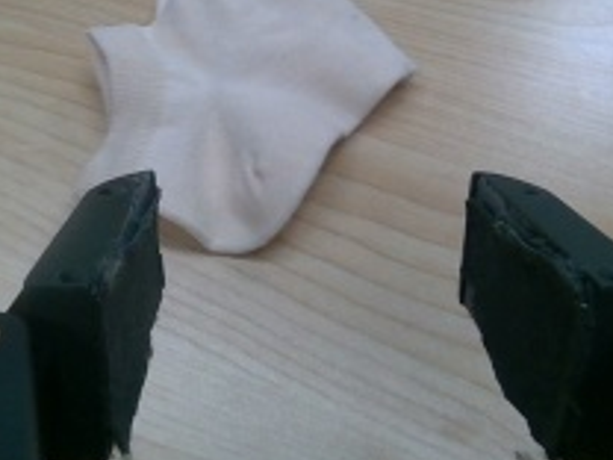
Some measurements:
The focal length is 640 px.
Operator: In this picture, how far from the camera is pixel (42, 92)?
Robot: The camera is 8.3 in from pixel (42, 92).
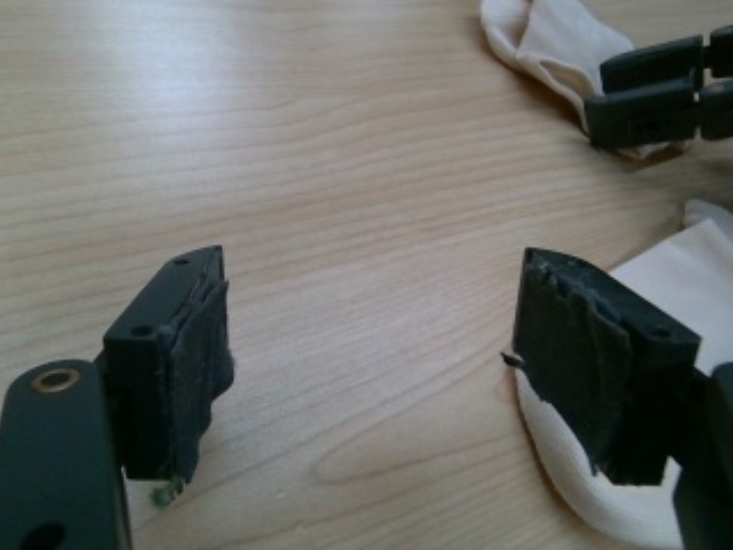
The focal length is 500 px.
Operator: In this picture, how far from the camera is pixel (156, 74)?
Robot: The camera is 6.9 in from pixel (156, 74).
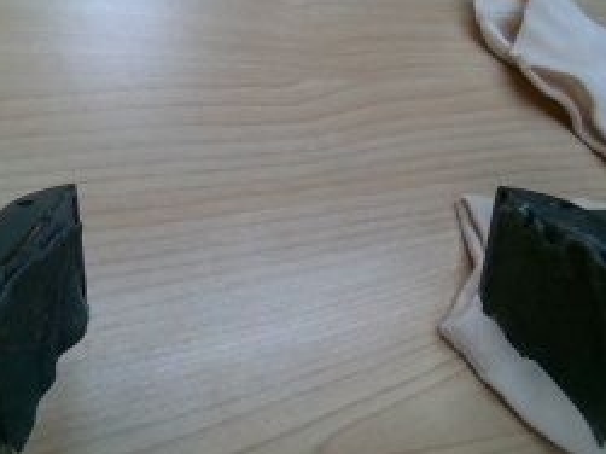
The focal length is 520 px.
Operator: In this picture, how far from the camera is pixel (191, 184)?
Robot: The camera is 6.3 in from pixel (191, 184).
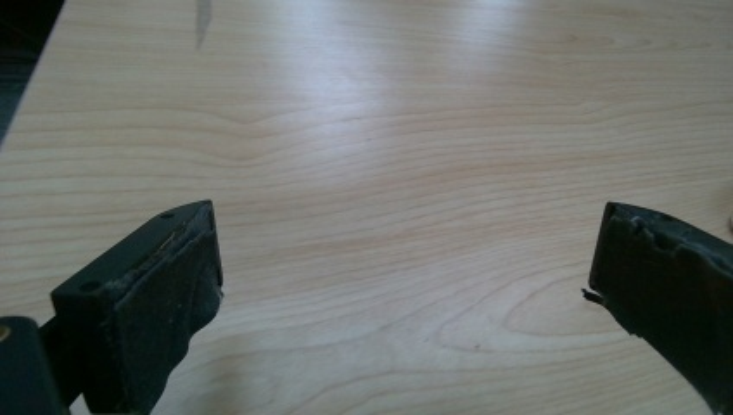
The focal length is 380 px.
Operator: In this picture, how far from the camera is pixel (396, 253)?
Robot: The camera is 5.7 in from pixel (396, 253).
